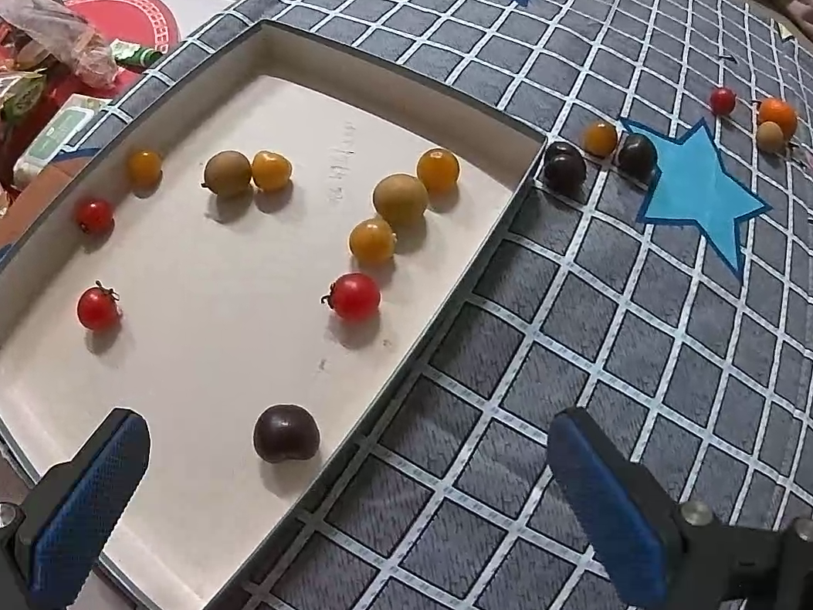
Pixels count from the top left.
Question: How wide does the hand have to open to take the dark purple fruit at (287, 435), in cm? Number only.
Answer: 2.7

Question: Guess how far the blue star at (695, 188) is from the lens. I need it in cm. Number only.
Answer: 24.8

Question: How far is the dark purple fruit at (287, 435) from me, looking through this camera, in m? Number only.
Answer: 0.183

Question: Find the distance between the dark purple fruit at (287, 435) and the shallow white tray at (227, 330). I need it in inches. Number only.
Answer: 2.6

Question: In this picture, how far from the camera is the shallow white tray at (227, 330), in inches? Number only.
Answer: 8.9

